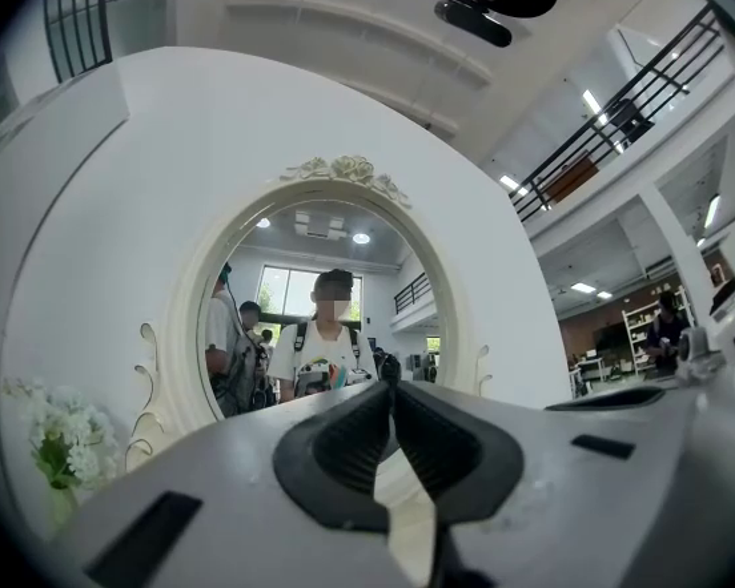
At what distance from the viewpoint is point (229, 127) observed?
42.3 cm

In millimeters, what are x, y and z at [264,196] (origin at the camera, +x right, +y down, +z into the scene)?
(-211, -192, 356)

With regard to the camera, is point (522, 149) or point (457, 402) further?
point (522, 149)

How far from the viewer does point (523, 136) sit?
9.248 feet

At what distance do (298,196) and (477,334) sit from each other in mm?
518

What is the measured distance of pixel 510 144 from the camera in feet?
10.082

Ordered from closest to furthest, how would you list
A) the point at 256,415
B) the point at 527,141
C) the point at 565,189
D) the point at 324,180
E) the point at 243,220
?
the point at 256,415
the point at 243,220
the point at 324,180
the point at 565,189
the point at 527,141

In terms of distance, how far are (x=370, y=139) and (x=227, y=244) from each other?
603mm

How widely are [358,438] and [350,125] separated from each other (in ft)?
2.856

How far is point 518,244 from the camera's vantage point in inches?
28.20

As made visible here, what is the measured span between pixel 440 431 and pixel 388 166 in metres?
0.668

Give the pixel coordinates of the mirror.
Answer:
(326,299)

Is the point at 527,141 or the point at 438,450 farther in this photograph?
the point at 527,141

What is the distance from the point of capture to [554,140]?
8.548ft

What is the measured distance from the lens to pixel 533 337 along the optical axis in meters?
0.509

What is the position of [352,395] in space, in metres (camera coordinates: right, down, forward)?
(-0.007, 0.046, 0.086)

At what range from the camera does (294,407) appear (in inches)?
3.00

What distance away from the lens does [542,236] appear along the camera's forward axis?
2179 mm
